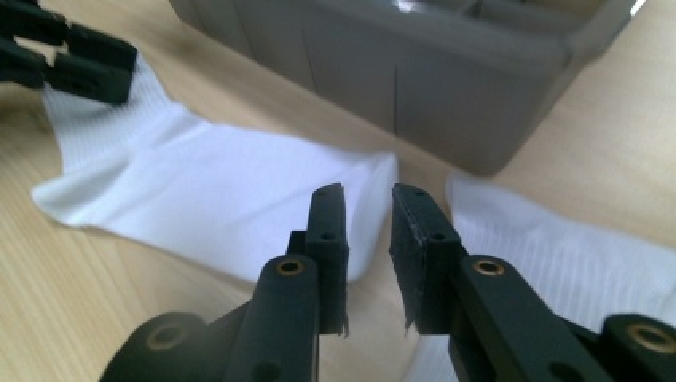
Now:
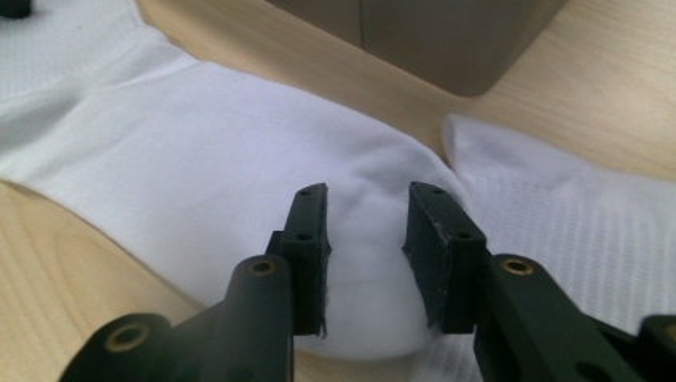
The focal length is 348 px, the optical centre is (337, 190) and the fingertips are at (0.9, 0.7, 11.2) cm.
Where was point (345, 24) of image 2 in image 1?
[381, 115]
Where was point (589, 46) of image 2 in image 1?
[581, 135]
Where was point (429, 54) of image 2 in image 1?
[451, 143]
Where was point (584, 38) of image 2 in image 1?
[577, 128]
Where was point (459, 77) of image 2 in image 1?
[475, 159]
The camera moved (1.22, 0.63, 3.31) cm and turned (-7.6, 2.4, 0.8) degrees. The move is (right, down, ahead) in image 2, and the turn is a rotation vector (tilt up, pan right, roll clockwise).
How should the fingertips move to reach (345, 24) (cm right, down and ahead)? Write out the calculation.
Same point in image 1: (381, 115)
Lens distortion: small
With the camera's turn undone = (381, 115) rotated by (7.6, -2.4, -0.8) degrees = (366, 65)
Shift in y = 65 − 24 = 41 px
Pixels from centre = 65 − 190 = -125 px
Depth = (focal length × move down − pixels from centre × move ahead) / shift = (348 × 0.63 − (-125) × 3.31) / 41 = (219.24 − (-413.75)) / 41 = 632.99 / 41 = 15.4 cm
Right of the camera = (x − centre x) × depth / focal length = (345 − 337) × 15.4 / 348 = 0.4 cm
Down from the camera = (y − centre y) × depth / focal length = (24 − 190) × 15.4 / 348 = -7.3 cm
From the fingertips = (right, down, depth) − fingertips = (0.4, -7.3, 15.4) − (0.9, 0.7, 11.2) = (-0.5, -8.0, 4.2) cm
Between the fingers? no
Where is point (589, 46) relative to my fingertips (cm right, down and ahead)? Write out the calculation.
Same point in image 1: (581, 135)
Lens distortion: small
With the camera's turn undone = (581, 135) rotated by (7.6, -2.4, -0.8) degrees = (566, 85)
Shift in y = 85 − 46 = 39 px
Pixels from centre = 85 − 190 = -105 px
Depth = (focal length × move down − pixels from centre × move ahead) / shift = (348 × 0.63 − (-105) × 3.31) / 39 = (219.24 − (-347.55)) / 39 = 566.79 / 39 = 14.5 cm
Right of the camera = (x − centre x) × depth / focal length = (589 − 337) × 14.5 / 348 = 10.5 cm
Down from the camera = (y − centre y) × depth / focal length = (46 − 190) × 14.5 / 348 = -6.0 cm
From the fingertips = (right, down, depth) − fingertips = (10.5, -6.0, 14.5) − (0.9, 0.7, 11.2) = (9.6, -6.7, 3.3) cm
Between the fingers? no
